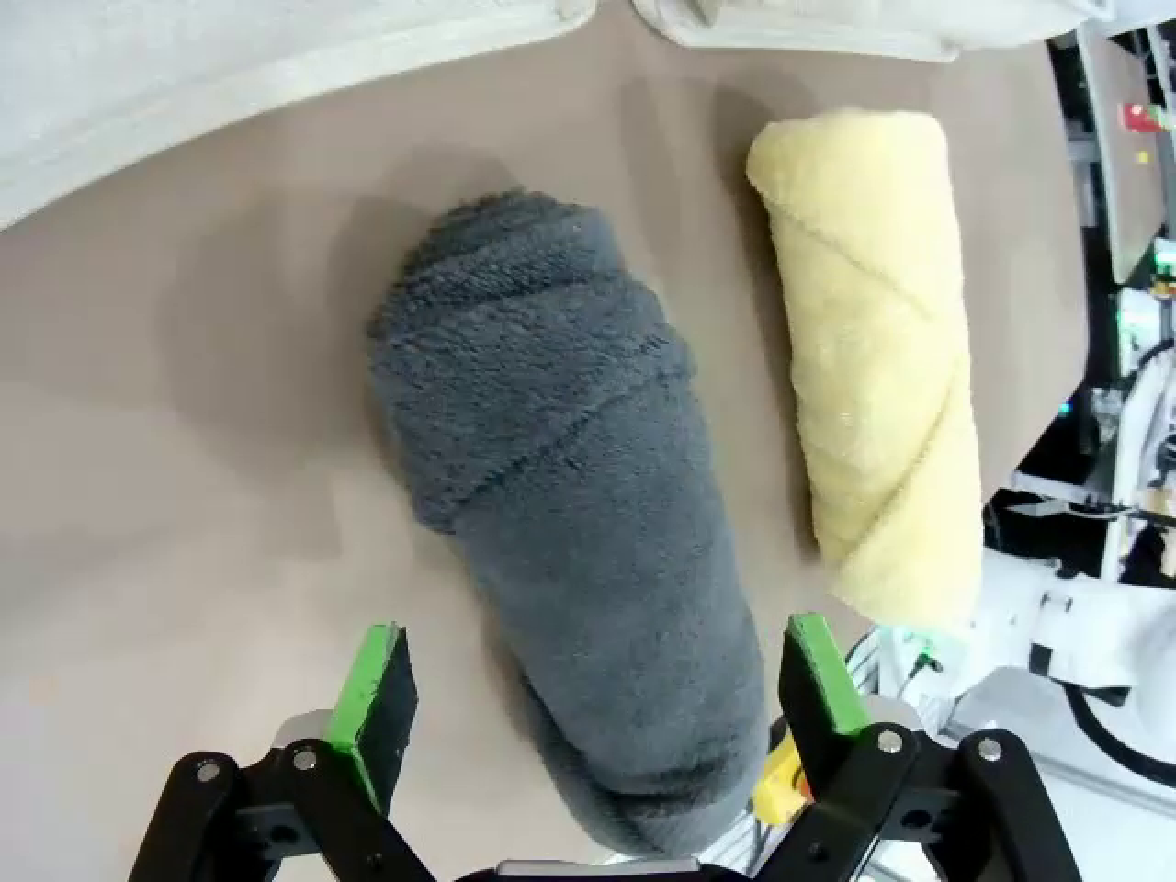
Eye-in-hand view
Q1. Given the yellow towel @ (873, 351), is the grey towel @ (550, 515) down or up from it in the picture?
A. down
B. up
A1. A

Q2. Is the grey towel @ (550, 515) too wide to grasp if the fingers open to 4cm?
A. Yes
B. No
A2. A

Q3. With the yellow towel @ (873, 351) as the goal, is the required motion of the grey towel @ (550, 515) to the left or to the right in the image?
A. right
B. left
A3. A

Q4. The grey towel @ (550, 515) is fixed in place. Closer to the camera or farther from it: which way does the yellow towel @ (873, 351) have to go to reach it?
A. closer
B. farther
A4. A

